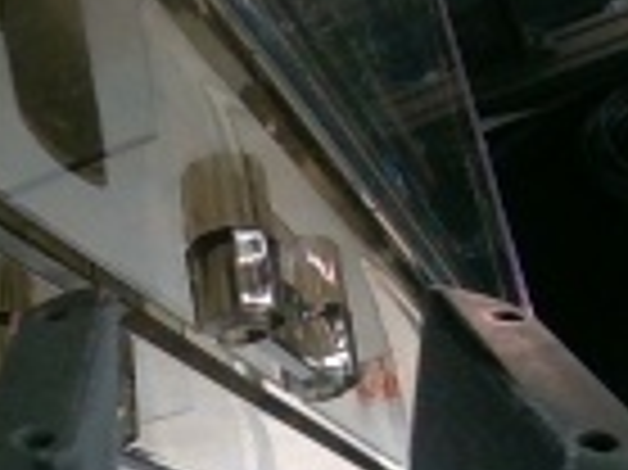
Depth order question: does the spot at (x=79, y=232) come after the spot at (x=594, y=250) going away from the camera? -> no
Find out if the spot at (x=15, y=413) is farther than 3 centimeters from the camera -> yes
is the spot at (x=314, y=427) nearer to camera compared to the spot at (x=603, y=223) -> yes
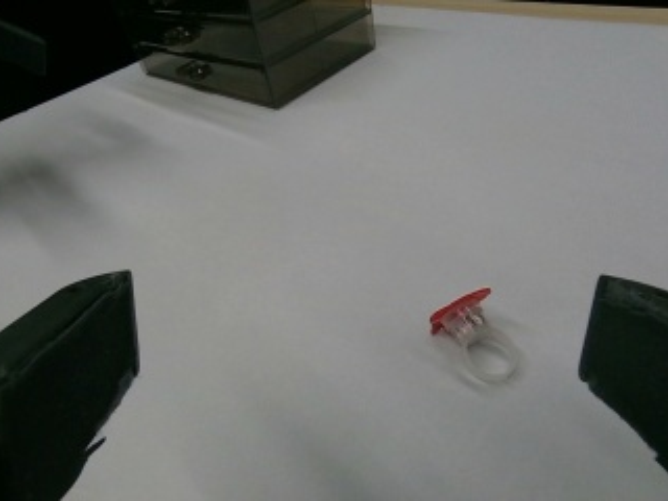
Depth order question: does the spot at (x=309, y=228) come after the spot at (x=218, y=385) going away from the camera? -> yes
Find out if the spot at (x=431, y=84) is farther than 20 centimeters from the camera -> yes
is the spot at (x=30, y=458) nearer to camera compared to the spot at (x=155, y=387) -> yes
